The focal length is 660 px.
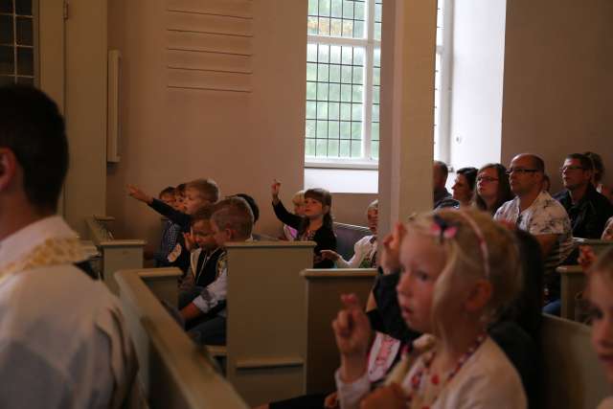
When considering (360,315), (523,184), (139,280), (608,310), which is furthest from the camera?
(523,184)

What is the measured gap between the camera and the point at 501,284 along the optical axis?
1.50 meters

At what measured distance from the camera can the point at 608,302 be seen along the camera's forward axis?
3.58 feet

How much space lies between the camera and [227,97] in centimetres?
726

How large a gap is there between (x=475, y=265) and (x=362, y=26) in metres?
7.84

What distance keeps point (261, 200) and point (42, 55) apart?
8.82ft

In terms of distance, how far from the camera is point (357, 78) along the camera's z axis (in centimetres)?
890

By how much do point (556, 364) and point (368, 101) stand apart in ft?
23.2

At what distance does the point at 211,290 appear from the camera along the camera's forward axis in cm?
385

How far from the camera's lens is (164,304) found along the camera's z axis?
2.12 meters

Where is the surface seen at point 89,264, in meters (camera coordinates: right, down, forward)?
(-0.51, 0.14, 1.55)

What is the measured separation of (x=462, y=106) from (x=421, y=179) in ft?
18.3

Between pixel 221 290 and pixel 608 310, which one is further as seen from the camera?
pixel 221 290

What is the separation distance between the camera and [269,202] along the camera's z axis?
7.41m

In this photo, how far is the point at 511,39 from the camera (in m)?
8.20

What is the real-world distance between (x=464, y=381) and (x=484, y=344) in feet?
0.35

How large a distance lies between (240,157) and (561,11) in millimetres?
4516

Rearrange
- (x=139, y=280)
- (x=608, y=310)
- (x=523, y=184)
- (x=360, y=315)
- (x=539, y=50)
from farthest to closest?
(x=539, y=50), (x=523, y=184), (x=139, y=280), (x=360, y=315), (x=608, y=310)

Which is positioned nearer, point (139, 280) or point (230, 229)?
point (139, 280)

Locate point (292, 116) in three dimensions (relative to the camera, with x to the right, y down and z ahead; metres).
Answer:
(-0.16, -1.00, 7.47)

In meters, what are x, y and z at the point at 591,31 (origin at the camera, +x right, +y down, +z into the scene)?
(3.66, -2.23, 8.48)

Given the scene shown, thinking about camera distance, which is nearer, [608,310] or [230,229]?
[608,310]

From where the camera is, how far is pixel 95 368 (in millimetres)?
1287
